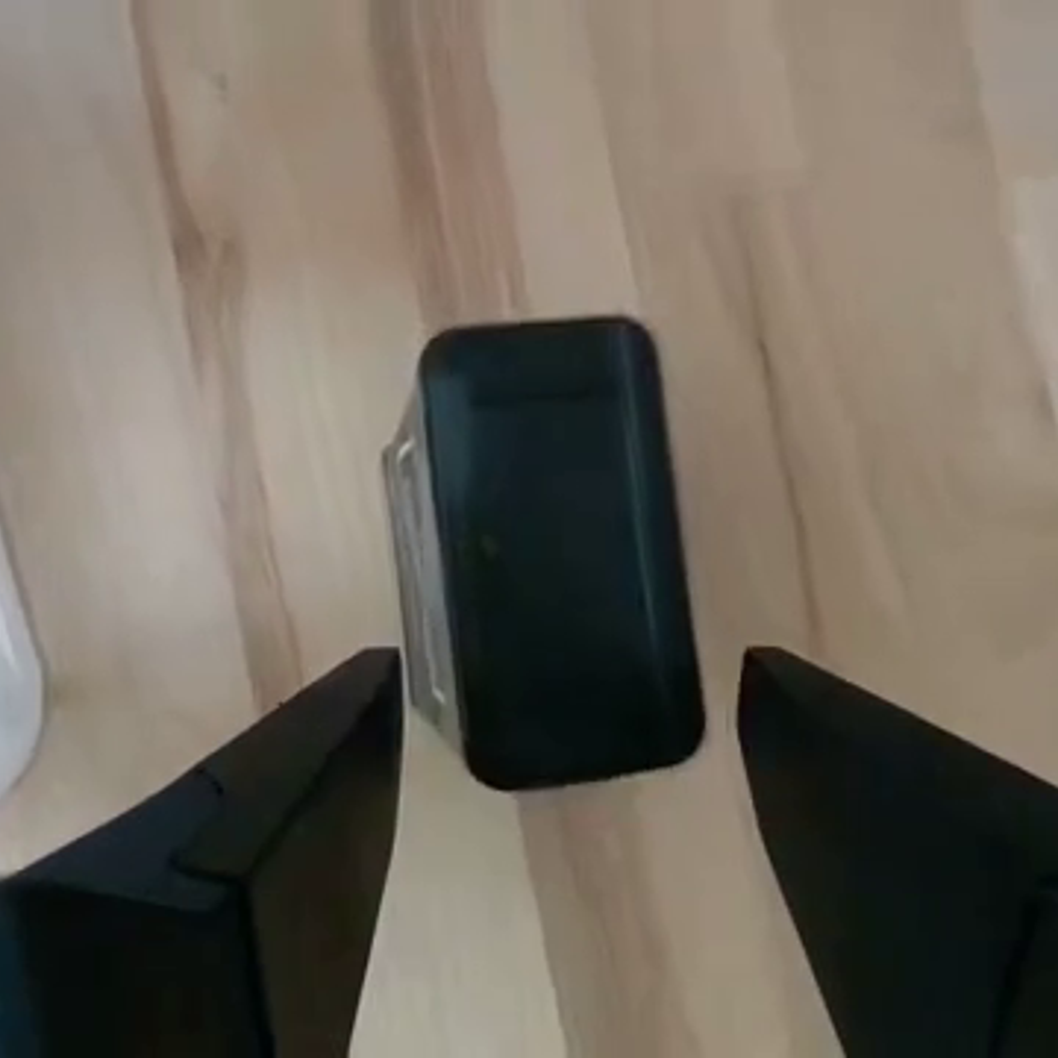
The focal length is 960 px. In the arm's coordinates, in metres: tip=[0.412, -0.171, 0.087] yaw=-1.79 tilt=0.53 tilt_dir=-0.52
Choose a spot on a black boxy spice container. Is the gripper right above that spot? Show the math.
Black boxy spice container: pixel (545, 545)
Where the gripper would land: (555, 704)
Gap right in the image: about -0.002 m
Gap up in the image: about 0.019 m
Image right, in the arm's axes = (cos(yaw), sin(yaw)) = (cos(-1.79), sin(-1.79)) = (-0.217, -0.976)
Image up, in the arm's axes = (-sin(yaw), cos(yaw)) = (0.976, -0.217)
Move = gap right * image right + gap up * image up = -0.002 * (-0.217, -0.976) + 0.019 * (0.976, -0.217) = (0.019, -0.002) m
New position = tip + move = (0.412, -0.171) + (0.019, -0.002) = (0.431, -0.173) m
Length of the move = sqrt(0.019^2 + (-0.002)^2) = 0.019 m
Lined up (within 0.02 m)? 0.019 < 0.02, so yes
